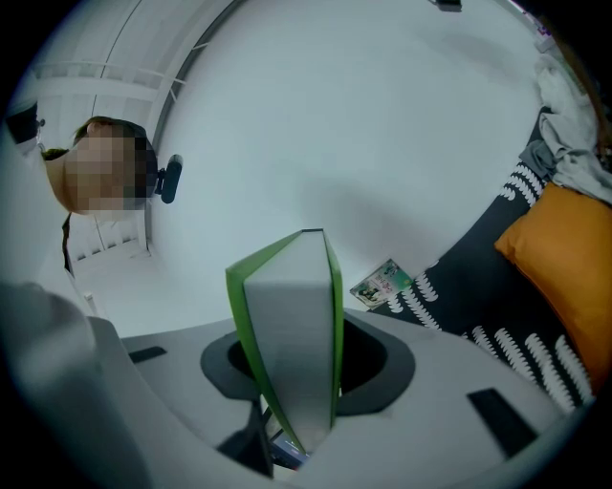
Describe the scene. A wide fisheye view shows a thick book upright at the gripper, in front of a large pale surface. To the right are a cushion, patterned fabric and some crumpled cloth, with a colourful booklet nearby. On the left is a person with a blurred face and a dark device at their head.
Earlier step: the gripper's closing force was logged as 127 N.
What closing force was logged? The logged closing force was 127 N.
is the spot at pixel (367, 302) nearer to camera compared to the book located at (292, 335)
(yes/no) no
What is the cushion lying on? The cushion is lying on a black fabric with white markings.
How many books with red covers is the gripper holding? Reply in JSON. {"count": 0, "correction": "The book at the gripper has a green cover, not red."}
